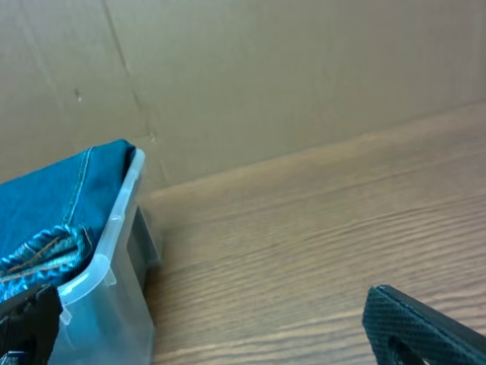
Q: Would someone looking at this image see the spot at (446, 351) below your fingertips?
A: Yes.
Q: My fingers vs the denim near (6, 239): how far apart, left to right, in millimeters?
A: 203mm left, more or less.
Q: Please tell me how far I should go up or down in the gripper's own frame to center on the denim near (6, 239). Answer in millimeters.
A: Go 114mm down.
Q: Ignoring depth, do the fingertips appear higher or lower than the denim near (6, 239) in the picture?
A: In the picture, the fingertips appear lower than the denim near (6, 239).
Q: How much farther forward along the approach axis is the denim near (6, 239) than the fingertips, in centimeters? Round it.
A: 19cm forward.
